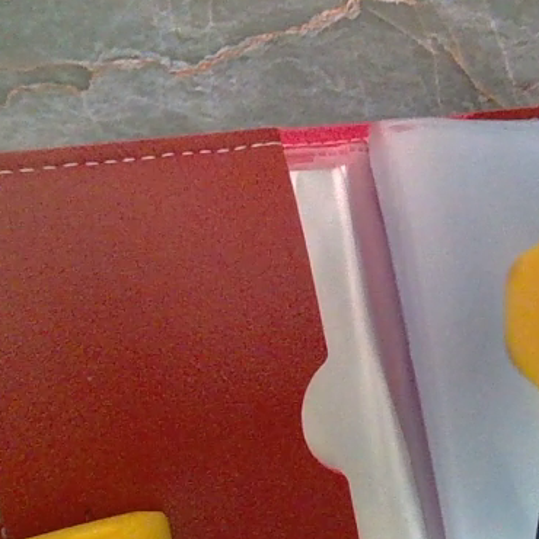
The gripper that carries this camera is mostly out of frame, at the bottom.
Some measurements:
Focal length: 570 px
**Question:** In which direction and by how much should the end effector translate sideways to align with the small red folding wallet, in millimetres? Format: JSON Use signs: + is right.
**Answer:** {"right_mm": -38}

